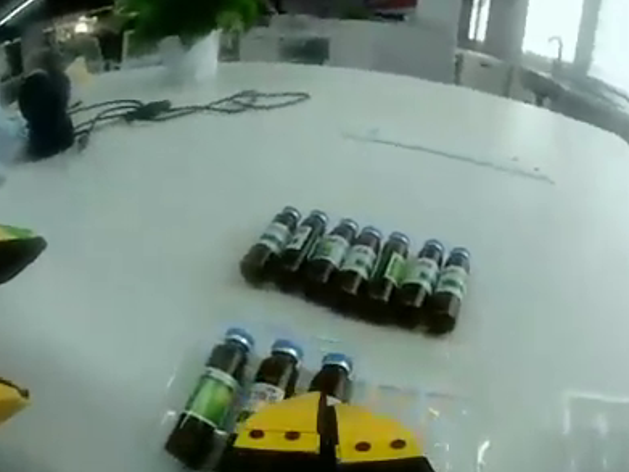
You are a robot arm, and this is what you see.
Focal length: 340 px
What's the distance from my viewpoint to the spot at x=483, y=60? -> around 222cm
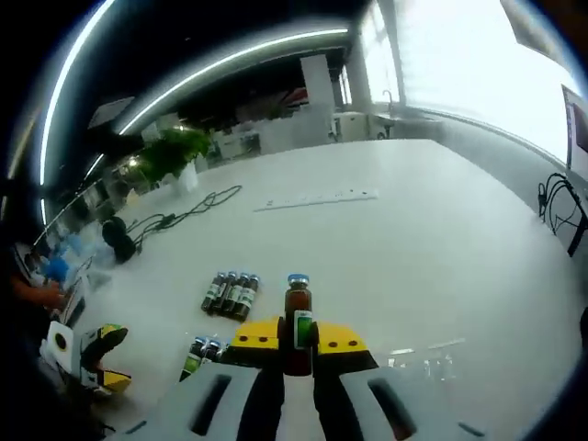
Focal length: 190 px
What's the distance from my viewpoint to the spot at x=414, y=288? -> around 21cm
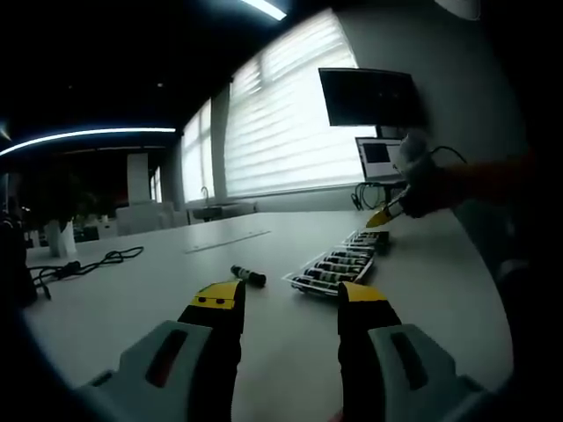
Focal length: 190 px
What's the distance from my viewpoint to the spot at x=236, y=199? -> around 214cm
